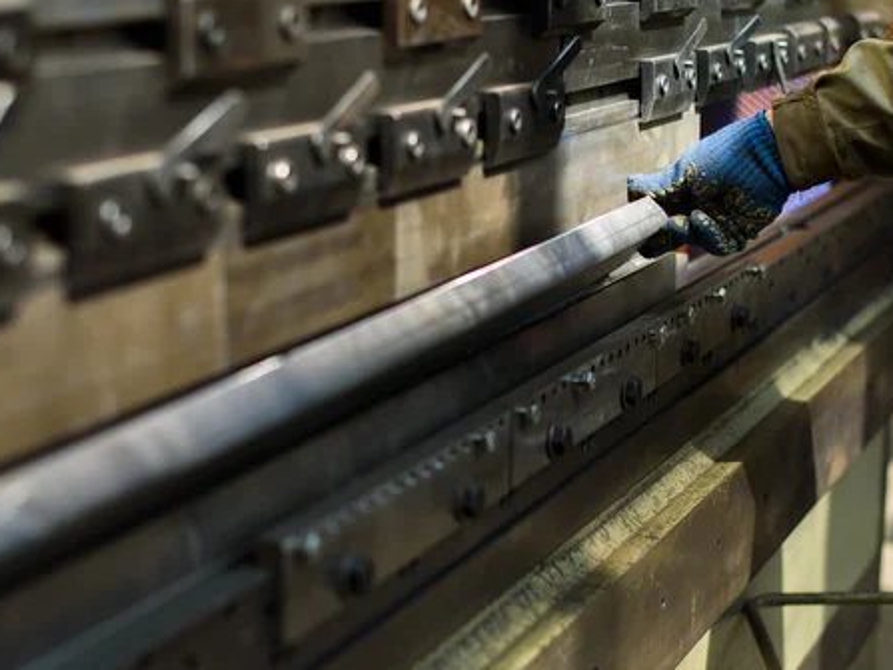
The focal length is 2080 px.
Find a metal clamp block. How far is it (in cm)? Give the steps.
Position in the image: (146, 205)
Edges: (66, 275), (242, 119)
Span in pixels = √((242 - 66)² + (275 - 119)²) = 235 px
True span ≈ 14.7 cm
Depth = focal length × true span / span in pixels = 2080 × 14.7 / 235 = 130.1 cm
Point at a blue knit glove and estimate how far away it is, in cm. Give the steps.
Position in the image: (718, 191)
Edges: (642, 249), (776, 153)
Span in pixels = √((776 - 642)² + (249 - 153)²) = 165 px
True span ≈ 15.6 cm
Depth = focal length × true span / span in pixels = 2080 × 15.6 / 165 = 196.7 cm
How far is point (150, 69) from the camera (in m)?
1.300
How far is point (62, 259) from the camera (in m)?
1.259
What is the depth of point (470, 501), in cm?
159.1
